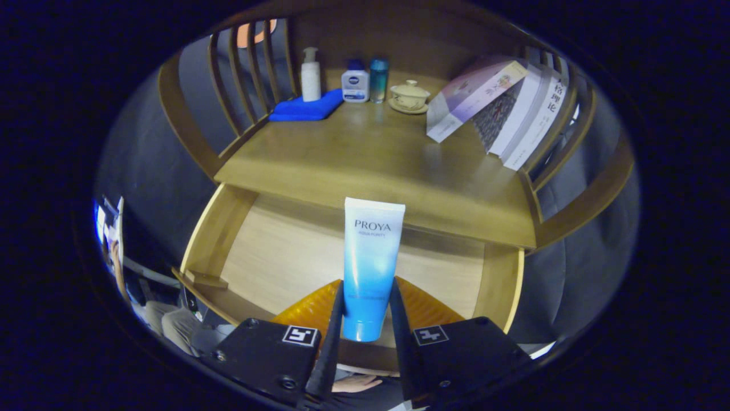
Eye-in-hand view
How far would I have to move to get from the countertop @ (365, 159) to the tube @ (369, 268) in a straight line? A rough figure will do.
Answer:
About 18 centimetres, straight-line.
Say the depth of the countertop @ (365, 159). A rough figure will do.
Answer:
24 centimetres, roughly.
Is the tube @ (369, 268) less than 6.2 centimetres from the camera? Write 1 for yes and 0 for no.
Answer:
0
